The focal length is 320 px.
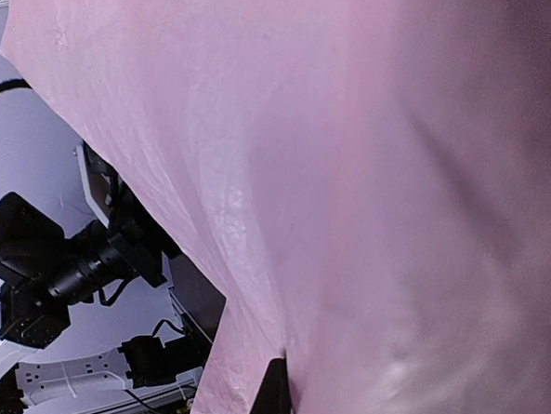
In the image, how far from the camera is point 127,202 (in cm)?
21.6

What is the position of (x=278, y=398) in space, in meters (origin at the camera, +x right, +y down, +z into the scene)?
(0.000, 0.048, 0.069)

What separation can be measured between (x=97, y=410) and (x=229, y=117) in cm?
91.3

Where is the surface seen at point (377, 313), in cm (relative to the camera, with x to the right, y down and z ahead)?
(2.5, 2.7, 7.3)

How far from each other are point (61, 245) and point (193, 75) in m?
0.23

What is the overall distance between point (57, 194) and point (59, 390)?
0.39 meters

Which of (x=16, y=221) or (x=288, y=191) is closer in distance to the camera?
(x=288, y=191)

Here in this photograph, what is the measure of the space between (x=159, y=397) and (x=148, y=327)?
0.690ft

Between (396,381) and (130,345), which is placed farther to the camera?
(130,345)

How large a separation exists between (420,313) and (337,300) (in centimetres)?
2.2

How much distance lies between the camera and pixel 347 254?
0.08 metres

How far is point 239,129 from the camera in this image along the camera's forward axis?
0.08 m

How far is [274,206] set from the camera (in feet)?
0.27

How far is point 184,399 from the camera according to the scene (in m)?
0.73

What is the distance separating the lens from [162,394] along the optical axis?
700mm

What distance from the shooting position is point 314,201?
79 mm

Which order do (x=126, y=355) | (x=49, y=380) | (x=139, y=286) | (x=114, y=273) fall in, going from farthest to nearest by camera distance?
(x=139, y=286) → (x=126, y=355) → (x=49, y=380) → (x=114, y=273)

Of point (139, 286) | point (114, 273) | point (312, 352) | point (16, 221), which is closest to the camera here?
point (312, 352)

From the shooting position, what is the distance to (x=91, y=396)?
0.62 m

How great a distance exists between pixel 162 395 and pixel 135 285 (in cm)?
32.0

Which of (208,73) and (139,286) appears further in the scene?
(139,286)

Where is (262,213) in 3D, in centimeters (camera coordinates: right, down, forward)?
(-0.3, 0.2, 8.1)

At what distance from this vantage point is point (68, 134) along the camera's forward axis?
0.56 metres
